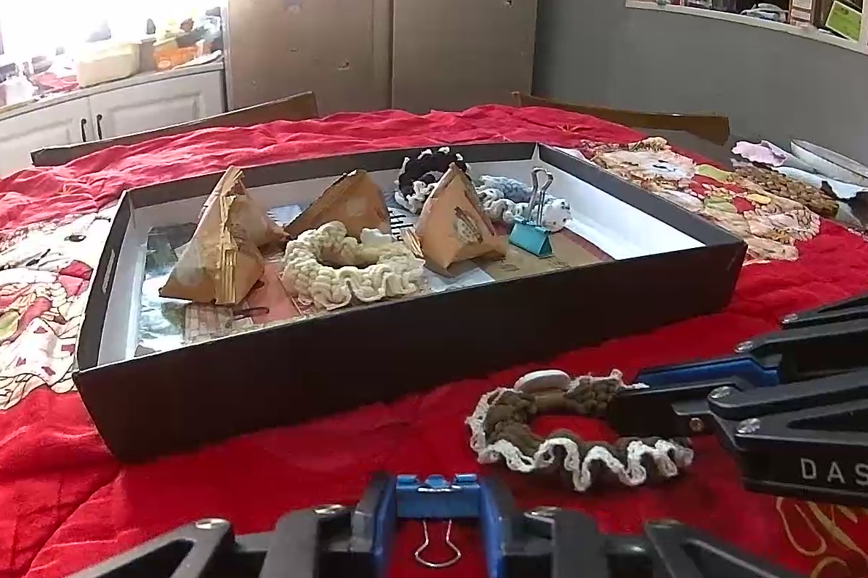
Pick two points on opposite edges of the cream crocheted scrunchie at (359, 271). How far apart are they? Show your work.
True span: about 6.7 cm
Edge pixels: (281, 274), (411, 250)
Apparent span = sqrt((411 - 281)^2 + (274 - 250)^2) = 132 px
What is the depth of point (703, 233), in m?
0.29
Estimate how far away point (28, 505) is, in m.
0.15
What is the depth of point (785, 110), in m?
0.87
